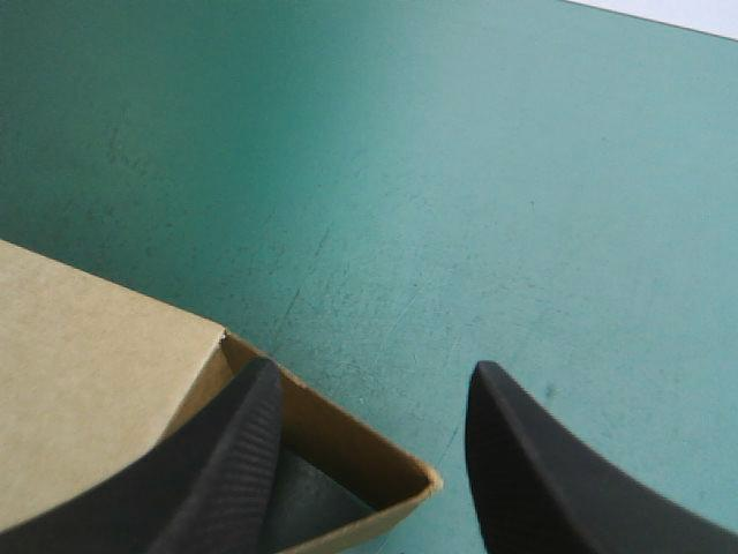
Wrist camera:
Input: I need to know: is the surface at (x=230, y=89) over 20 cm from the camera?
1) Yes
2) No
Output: 1) Yes
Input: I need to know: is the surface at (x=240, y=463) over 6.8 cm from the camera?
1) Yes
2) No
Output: 1) Yes
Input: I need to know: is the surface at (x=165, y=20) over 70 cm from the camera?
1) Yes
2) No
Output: 2) No
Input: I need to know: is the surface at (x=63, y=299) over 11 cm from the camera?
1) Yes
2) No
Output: 1) Yes
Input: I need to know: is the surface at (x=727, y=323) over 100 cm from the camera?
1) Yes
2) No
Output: 2) No
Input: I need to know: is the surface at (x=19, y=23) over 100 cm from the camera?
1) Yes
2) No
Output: 2) No
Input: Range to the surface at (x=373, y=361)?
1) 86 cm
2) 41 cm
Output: 2) 41 cm
